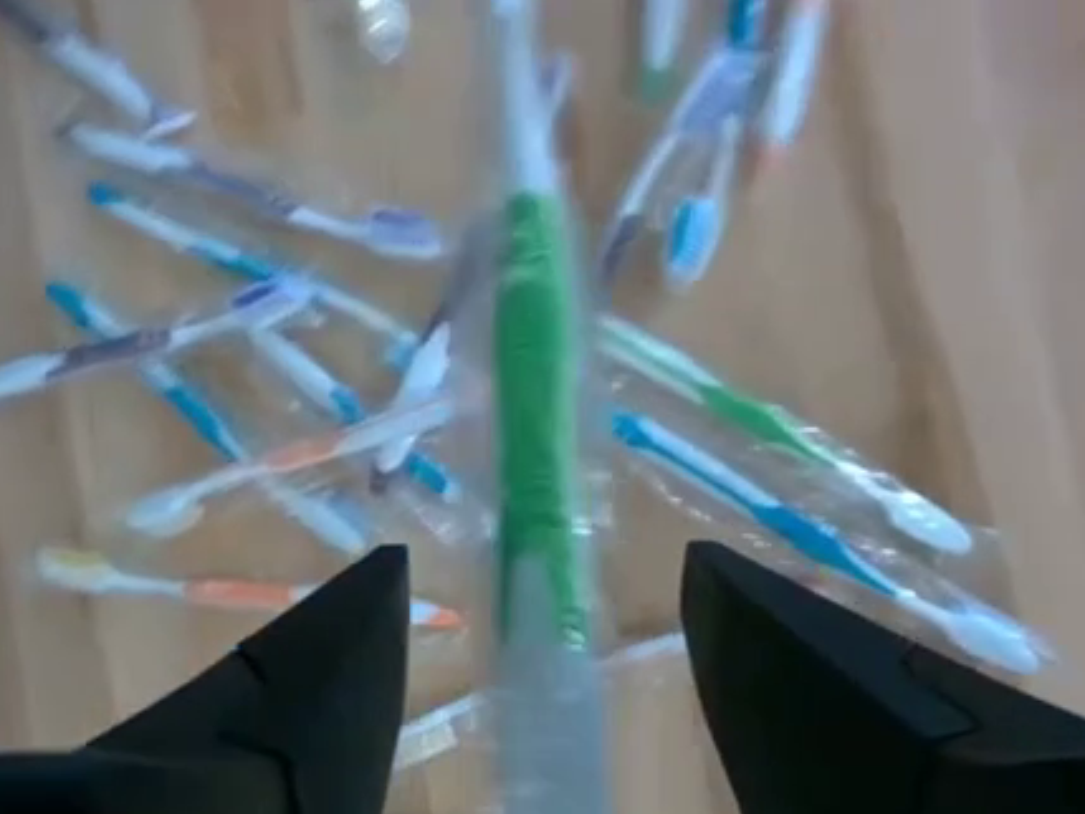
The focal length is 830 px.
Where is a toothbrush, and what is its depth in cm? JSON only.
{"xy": [633, 347], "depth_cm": 31.9}
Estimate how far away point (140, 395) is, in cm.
35.4
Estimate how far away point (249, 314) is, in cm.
33.7
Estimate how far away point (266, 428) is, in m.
0.342
